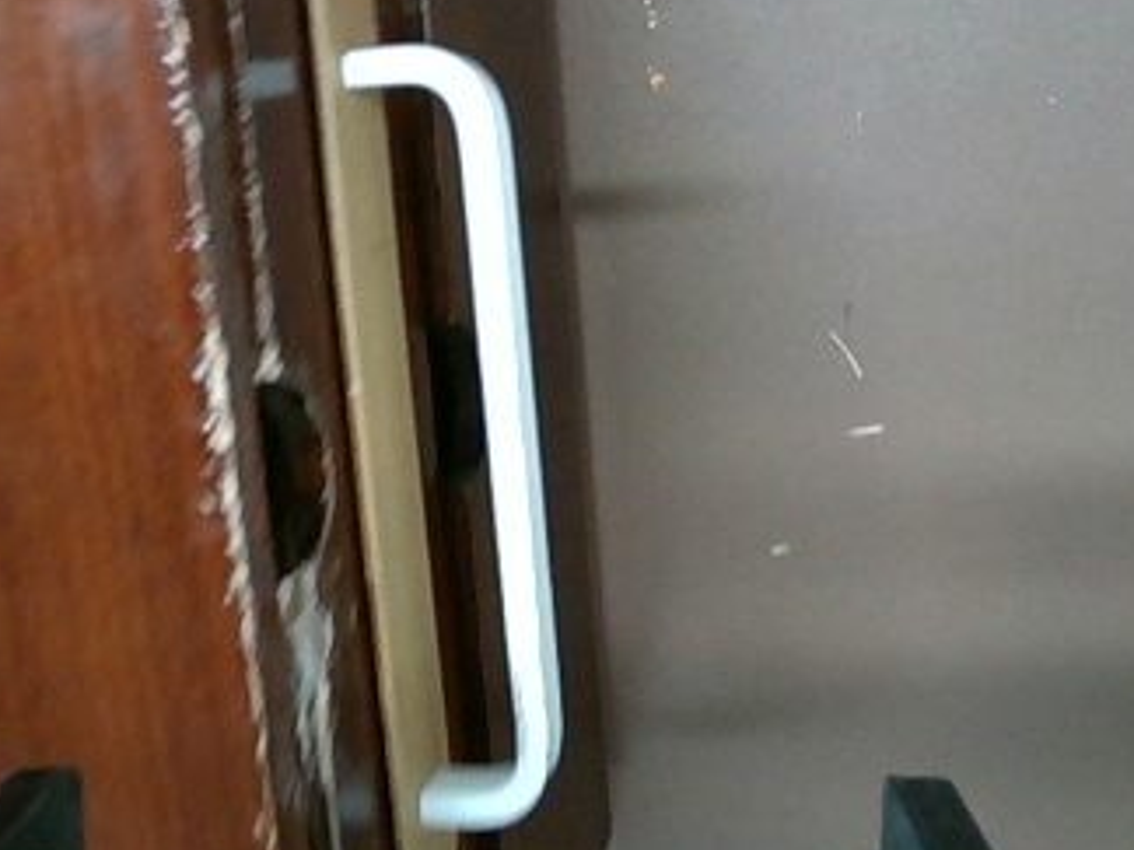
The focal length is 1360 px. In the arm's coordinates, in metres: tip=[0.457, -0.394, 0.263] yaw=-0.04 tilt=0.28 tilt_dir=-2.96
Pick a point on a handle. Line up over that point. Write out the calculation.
Handle: at (509, 456)
Going straight down, the gripper lands at: (770, 368)
Error right in the picture ≈ -0.034 m
Error up in the picture ≈ 0.013 m (measured parallel to the ground, though from here the point appears below the landing spot)
Picture right, in the arm's axes = (cos(yaw), sin(yaw)) = (cos(-0.04), sin(-0.04)) = (0.999, -0.040)
Picture up, in the arm's axes = (-sin(yaw), cos(yaw)) = (0.040, 0.999)
Move = error right · picture right + error up · picture up = -0.034 · (0.999, -0.040) + 0.013 · (0.040, 0.999) = (-0.033, 0.014) m
New position = tip + move = (0.457, -0.394) + (-0.033, 0.014) = (0.424, -0.380) m
Length of the move = √((-0.033)² + 0.014²) = 0.036 m
Lined up already (within 0.02 m)? 0.036 ≥ 0.02, so no
